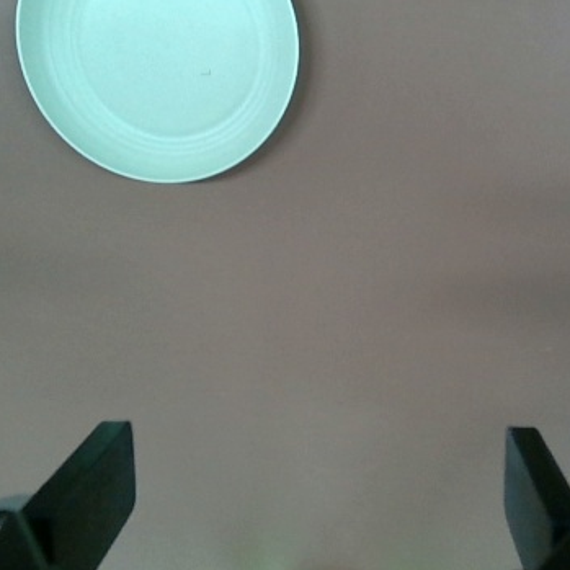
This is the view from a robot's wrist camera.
Estimate the sideways and vertical offset of the pale green plate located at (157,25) from the gripper's line of sight. Report lengths in cm.
15.9cm to the left and 16.8cm up.
Would the pale green plate remain out ahead of the end effector after it moves 30cm forward? Yes or no?
Yes.
